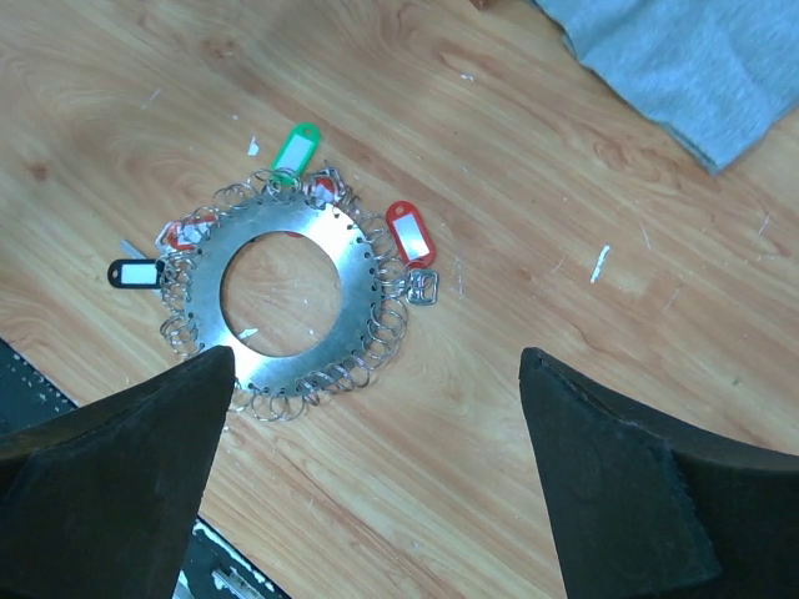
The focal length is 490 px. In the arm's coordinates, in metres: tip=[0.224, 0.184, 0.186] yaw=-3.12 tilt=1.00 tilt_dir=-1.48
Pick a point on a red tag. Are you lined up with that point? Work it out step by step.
Red tag: pixel (417, 250)
Where the gripper would land, going straight down: (415, 361)
Offset right in the picture ≈ 0.003 m
Offset up in the picture ≈ 0.074 m
Picture right, in the arm's axes = (cos(yaw), sin(yaw)) = (cos(-3.12), sin(-3.12)) = (-1.000, -0.022)
Picture up, in the arm's axes = (-sin(yaw), cos(yaw)) = (0.022, -1.000)
Move = offset right × picture right + offset up × picture up = 0.003 × (-1.000, -0.022) + 0.074 × (0.022, -1.000) = (-0.001, -0.074) m
Target = tip + move = (0.224, 0.184) + (-0.001, -0.074) = (0.223, 0.110) m
Length of the move = √((-0.001)² + (-0.074)²) = 0.074 m
Lined up (within 0.02 m)? 0.074 ≥ 0.02, so no
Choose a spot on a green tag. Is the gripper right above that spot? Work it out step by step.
Green tag: pixel (295, 155)
Where the gripper would land, going straight down: (415, 361)
Offset right in the picture ≈ -0.084 m
Offset up in the picture ≈ 0.145 m
Picture right, in the arm's axes = (cos(yaw), sin(yaw)) = (cos(-3.12), sin(-3.12)) = (-1.000, -0.022)
Picture up, in the arm's axes = (-sin(yaw), cos(yaw)) = (0.022, -1.000)
Move = offset right × picture right + offset up × picture up = -0.084 × (-1.000, -0.022) + 0.145 × (0.022, -1.000) = (0.087, -0.143) m
Target = tip + move = (0.224, 0.184) + (0.087, -0.143) = (0.311, 0.041) m
Length of the move = √(0.087² + (-0.143)²) = 0.167 m
Lined up (within 0.02 m)? 0.167 ≥ 0.02, so no
